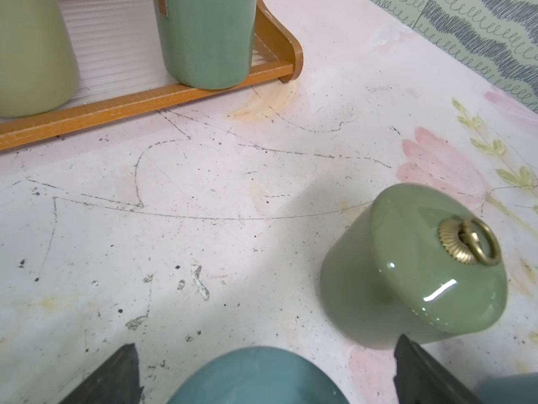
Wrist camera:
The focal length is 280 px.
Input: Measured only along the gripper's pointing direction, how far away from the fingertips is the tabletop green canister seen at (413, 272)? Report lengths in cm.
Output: 3.6 cm in the pointing direction.
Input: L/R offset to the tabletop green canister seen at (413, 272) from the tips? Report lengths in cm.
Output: 6.5 cm to the right or so.
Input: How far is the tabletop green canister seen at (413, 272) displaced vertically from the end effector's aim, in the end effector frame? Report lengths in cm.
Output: 0.6 cm up relative to the gripper axis.
